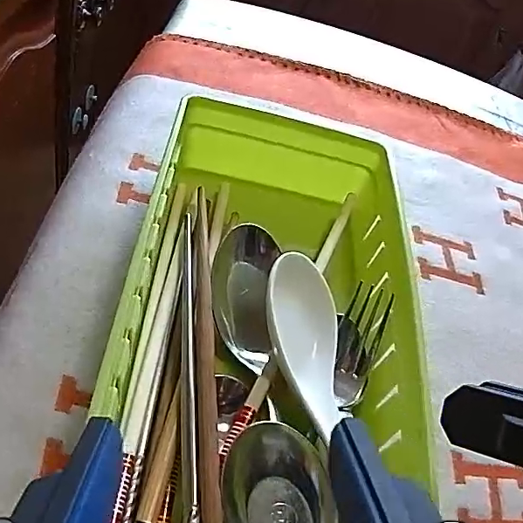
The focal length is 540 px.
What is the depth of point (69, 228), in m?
0.263
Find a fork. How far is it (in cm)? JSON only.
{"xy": [363, 318], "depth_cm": 24.7}
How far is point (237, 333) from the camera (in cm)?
22.4
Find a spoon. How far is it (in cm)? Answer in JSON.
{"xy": [243, 263], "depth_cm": 23.3}
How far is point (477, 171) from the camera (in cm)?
38.1
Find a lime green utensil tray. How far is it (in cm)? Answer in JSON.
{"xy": [291, 172], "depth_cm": 30.2}
